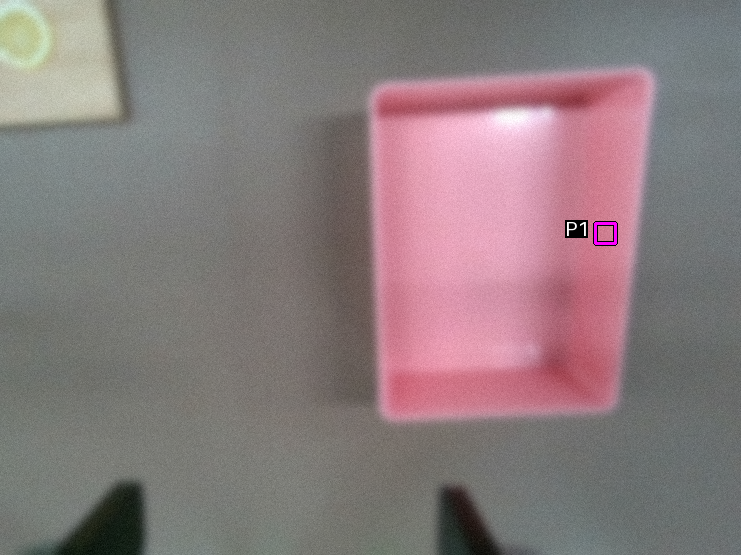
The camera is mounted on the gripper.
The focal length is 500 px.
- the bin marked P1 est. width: 25.4 cm.
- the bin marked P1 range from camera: 50.0 cm.
